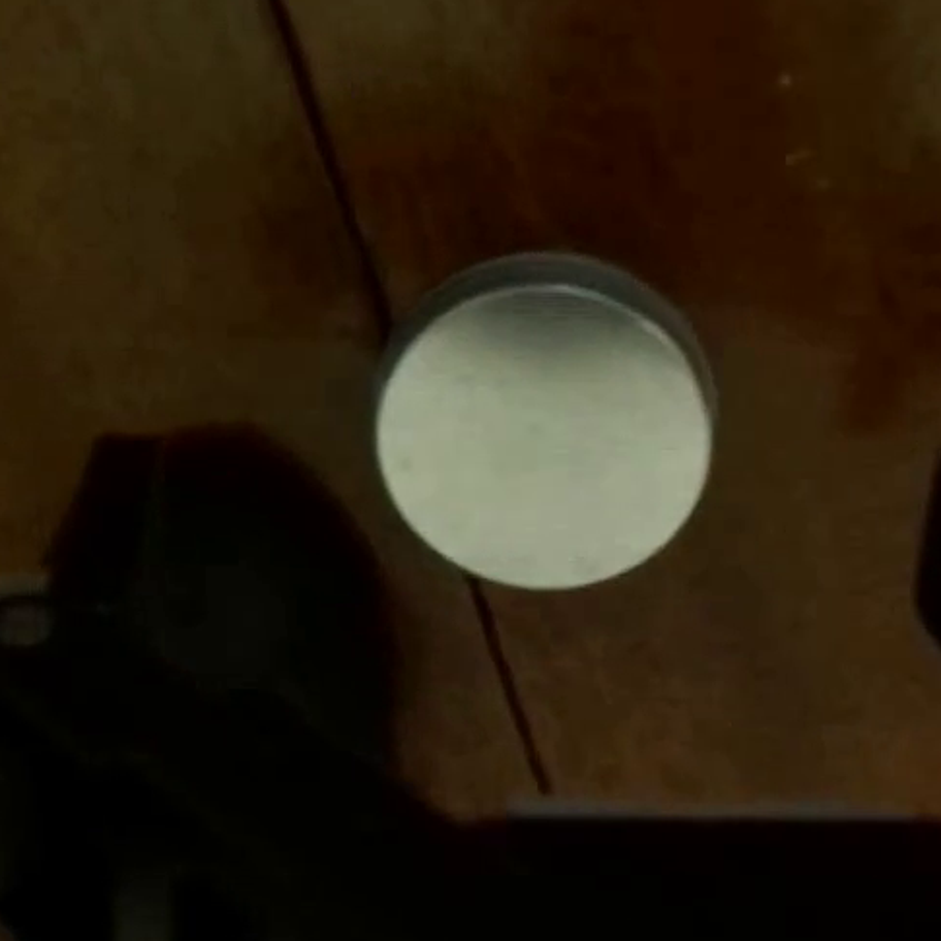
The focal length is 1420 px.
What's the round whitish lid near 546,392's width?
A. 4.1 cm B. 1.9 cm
A
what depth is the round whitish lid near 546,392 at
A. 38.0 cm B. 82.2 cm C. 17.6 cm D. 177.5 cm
C
